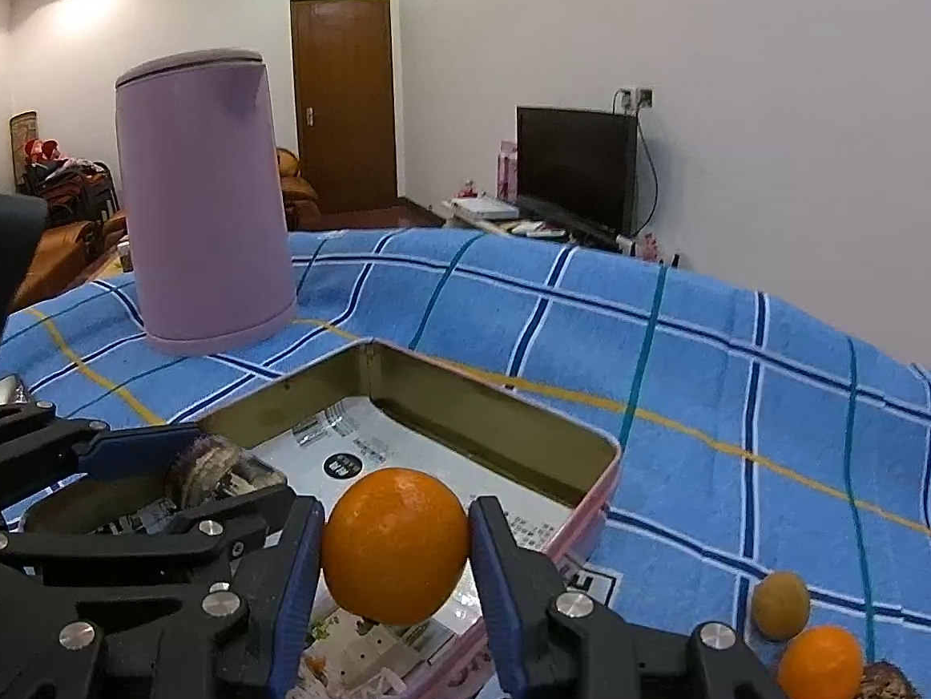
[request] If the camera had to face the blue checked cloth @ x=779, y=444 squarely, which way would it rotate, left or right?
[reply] right
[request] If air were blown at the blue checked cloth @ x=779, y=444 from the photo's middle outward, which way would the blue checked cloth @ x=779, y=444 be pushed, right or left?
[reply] right
